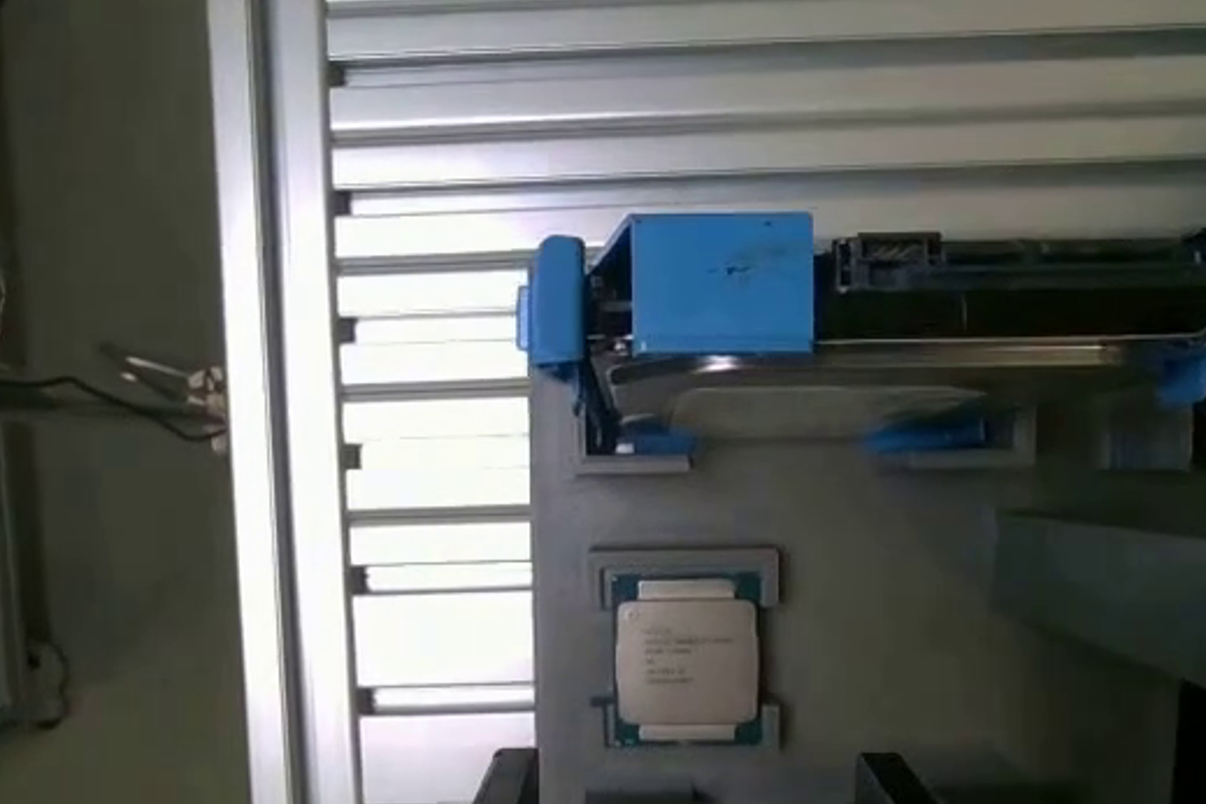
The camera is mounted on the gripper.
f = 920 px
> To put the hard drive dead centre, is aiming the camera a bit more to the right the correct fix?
Yes
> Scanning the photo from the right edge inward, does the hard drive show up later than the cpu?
No
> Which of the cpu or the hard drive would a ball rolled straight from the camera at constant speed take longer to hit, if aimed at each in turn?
The cpu
